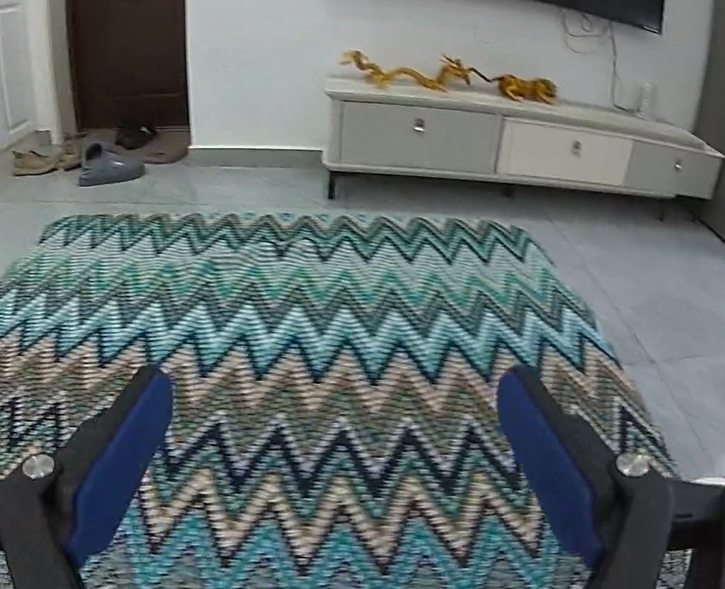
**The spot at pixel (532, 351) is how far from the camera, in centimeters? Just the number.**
36.2

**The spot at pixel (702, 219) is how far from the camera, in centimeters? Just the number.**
182.5

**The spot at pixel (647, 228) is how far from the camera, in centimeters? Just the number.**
172.9

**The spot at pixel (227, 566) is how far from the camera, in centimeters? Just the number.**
20.9

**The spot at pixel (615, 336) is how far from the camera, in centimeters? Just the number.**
113.6

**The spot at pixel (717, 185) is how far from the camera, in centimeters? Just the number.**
169.2

